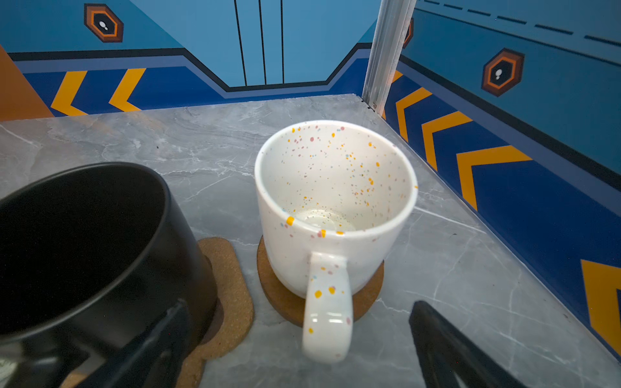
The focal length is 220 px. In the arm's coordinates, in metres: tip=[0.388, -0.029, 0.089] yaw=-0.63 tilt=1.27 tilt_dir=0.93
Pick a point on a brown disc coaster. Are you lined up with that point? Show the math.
Brown disc coaster: at (278, 295)
Spot straight below the gripper: (300, 312)
Gap right in the image ≈ -0.015 m
Gap up in the image ≈ 0.034 m
Image right, in the arm's axes = (cos(yaw), sin(yaw)) = (cos(-0.63), sin(-0.63)) = (0.808, -0.589)
Image up, in the arm's axes = (-sin(yaw), cos(yaw)) = (0.589, 0.808)
Move = gap right × image right + gap up × image up = -0.015 × (0.808, -0.589) + 0.034 × (0.589, 0.808) = (0.008, 0.036) m
New position = tip + move = (0.388, -0.029) + (0.008, 0.036) = (0.396, 0.007) m
Length of the move = √(0.008² + 0.036²) = 0.037 m
Lined up (within 0.02 m)? 0.037 ≥ 0.02, so no
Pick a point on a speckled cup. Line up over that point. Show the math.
Speckled cup: at (336, 201)
Spot straight below the gripper: (300, 312)
Gap right in the image ≈ 0.034 m
Gap up in the image ≈ 0.100 m
Image right, in the arm's axes = (cos(yaw), sin(yaw)) = (cos(-0.63), sin(-0.63)) = (0.808, -0.589)
Image up, in the arm's axes = (-sin(yaw), cos(yaw)) = (0.589, 0.808)
Move = gap right × image right + gap up × image up = 0.034 × (0.808, -0.589) + 0.100 × (0.589, 0.808) = (0.086, 0.061) m
New position = tip + move = (0.388, -0.029) + (0.086, 0.061) = (0.474, 0.032) m
Length of the move = √(0.086² + 0.061²) = 0.105 m
Lined up before the move (within 0.02 m)? 0.105 ≥ 0.02, so no
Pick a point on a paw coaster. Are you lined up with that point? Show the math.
Paw coaster: at (232, 285)
Spot straight below the gripper: (300, 312)
Gap right in the image ≈ -0.053 m
Gap up in the image ≈ 0.042 m
Image right, in the arm's axes = (cos(yaw), sin(yaw)) = (cos(-0.63), sin(-0.63)) = (0.808, -0.589)
Image up, in the arm's axes = (-sin(yaw), cos(yaw)) = (0.589, 0.808)
Move = gap right × image right + gap up × image up = -0.053 × (0.808, -0.589) + 0.042 × (0.589, 0.808) = (-0.018, 0.065) m
New position = tip + move = (0.388, -0.029) + (-0.018, 0.065) = (0.370, 0.036) m
Length of the move = √((-0.018)² + 0.065²) = 0.067 m
Lined up (within 0.02 m)? 0.067 ≥ 0.02, so no
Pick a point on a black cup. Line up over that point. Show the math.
Black cup: at (84, 242)
Spot straight below the gripper: (300, 312)
Gap right in the image ≈ -0.131 m
Gap up in the image ≈ 0.043 m
Image right, in the arm's axes = (cos(yaw), sin(yaw)) = (cos(-0.63), sin(-0.63)) = (0.808, -0.589)
Image up, in the arm's axes = (-sin(yaw), cos(yaw)) = (0.589, 0.808)
Move = gap right × image right + gap up × image up = -0.131 × (0.808, -0.589) + 0.043 × (0.589, 0.808) = (-0.081, 0.112) m
New position = tip + move = (0.388, -0.029) + (-0.081, 0.112) = (0.307, 0.083) m
Length of the move = √((-0.081)² + 0.112²) = 0.138 m
Lined up before the move (within 0.02 m)? 0.138 ≥ 0.02, so no
